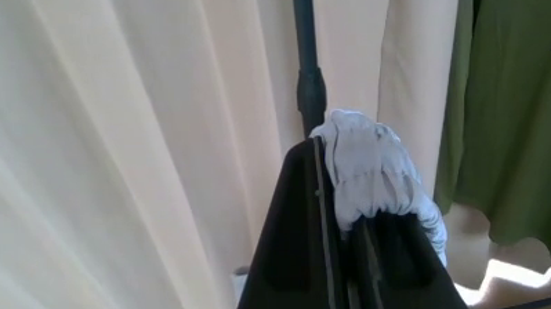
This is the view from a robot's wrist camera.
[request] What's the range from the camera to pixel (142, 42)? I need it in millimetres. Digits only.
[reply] 612
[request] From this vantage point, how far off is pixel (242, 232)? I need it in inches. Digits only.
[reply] 37.7
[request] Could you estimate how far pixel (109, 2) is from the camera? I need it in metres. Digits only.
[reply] 0.558
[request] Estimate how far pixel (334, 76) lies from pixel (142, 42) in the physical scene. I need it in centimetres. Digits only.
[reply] 30.6
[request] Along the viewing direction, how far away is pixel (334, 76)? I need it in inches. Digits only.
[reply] 29.8
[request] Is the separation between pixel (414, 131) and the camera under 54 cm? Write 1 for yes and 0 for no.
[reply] 0
